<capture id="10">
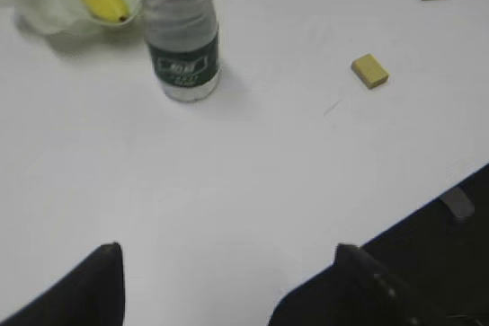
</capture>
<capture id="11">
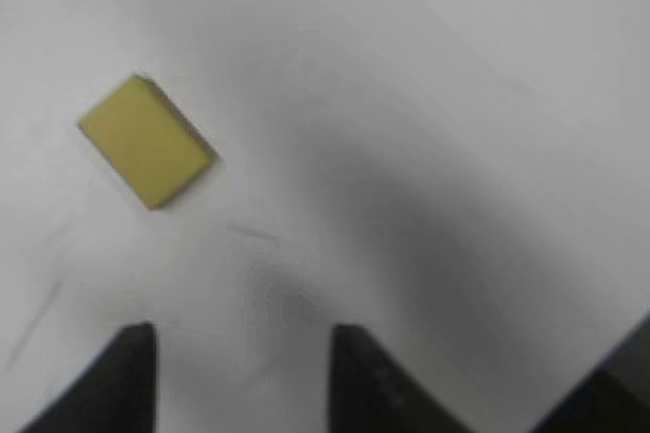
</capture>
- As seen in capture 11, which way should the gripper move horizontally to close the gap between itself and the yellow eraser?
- Left.
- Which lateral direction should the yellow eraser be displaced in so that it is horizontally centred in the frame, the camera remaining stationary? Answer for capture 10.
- Left.
